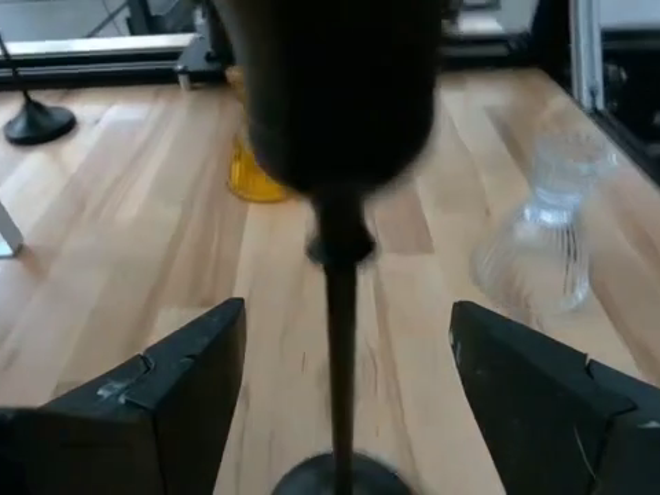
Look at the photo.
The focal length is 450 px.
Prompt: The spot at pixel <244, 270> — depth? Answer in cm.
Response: It's about 31.3 cm away.

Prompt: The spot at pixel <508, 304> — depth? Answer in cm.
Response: It's about 28.5 cm away.

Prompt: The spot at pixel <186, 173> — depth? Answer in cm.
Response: It's about 40.8 cm away.

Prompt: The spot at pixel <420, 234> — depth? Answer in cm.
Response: It's about 33.9 cm away.

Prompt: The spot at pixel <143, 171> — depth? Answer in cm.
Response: It's about 41.3 cm away.

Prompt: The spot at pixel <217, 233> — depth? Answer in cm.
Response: It's about 34.3 cm away.

